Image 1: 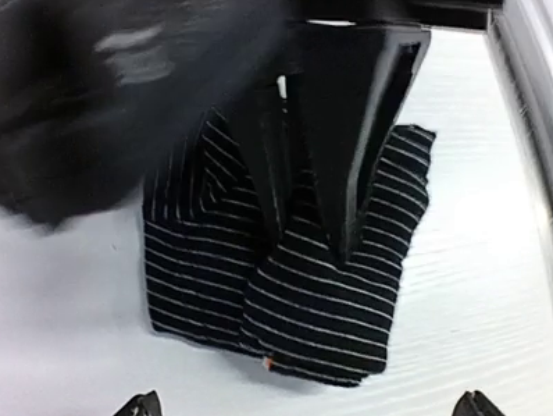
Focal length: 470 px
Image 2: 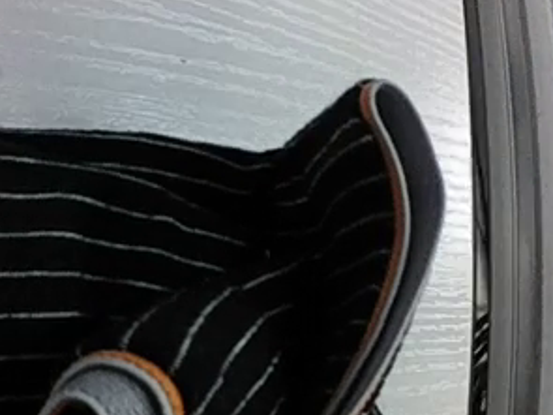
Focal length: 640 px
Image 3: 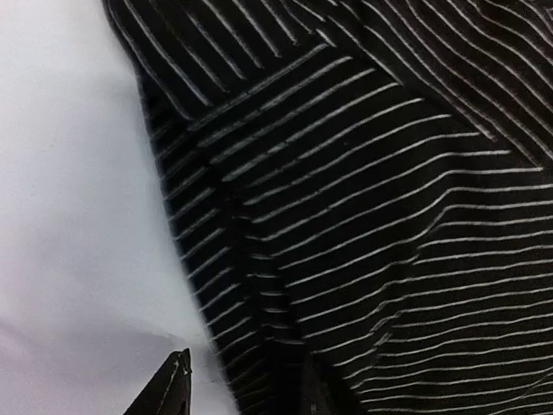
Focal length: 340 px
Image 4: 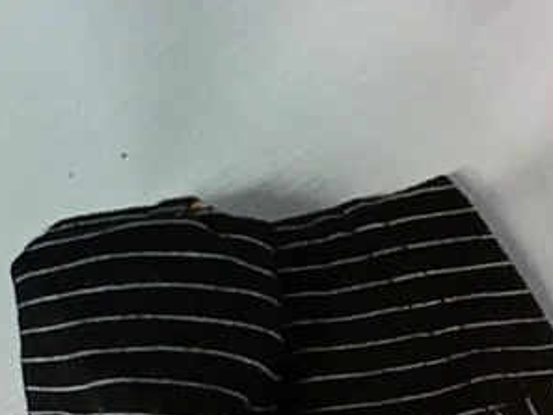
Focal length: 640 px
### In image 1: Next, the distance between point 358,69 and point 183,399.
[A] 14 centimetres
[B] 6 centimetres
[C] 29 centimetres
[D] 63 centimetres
[A]

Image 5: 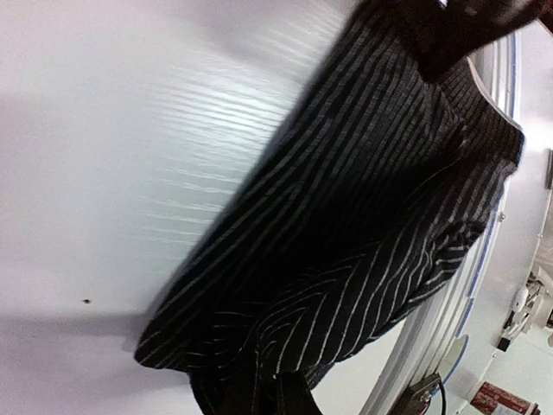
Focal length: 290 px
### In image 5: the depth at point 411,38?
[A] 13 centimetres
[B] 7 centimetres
[A]

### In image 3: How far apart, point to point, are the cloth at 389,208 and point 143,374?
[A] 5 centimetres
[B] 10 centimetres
[B]

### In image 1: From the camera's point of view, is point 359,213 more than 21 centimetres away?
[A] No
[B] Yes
[A]

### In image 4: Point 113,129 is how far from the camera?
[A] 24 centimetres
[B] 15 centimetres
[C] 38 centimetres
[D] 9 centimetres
[B]

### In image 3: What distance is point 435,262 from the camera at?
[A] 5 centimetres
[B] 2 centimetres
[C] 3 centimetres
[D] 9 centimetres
[D]

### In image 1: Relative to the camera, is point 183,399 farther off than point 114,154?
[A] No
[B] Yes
[B]

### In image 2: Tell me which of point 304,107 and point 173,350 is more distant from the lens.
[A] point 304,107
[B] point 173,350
[A]

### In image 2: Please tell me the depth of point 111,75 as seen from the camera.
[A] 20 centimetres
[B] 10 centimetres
[B]

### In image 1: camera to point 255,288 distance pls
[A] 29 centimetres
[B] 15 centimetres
[B]

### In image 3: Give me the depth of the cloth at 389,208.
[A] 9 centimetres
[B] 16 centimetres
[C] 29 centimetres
[A]

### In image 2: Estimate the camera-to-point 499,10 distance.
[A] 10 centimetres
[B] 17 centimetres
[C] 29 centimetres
[B]

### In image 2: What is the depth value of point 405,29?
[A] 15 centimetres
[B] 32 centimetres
[A]

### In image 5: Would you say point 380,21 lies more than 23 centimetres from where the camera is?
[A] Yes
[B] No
[B]

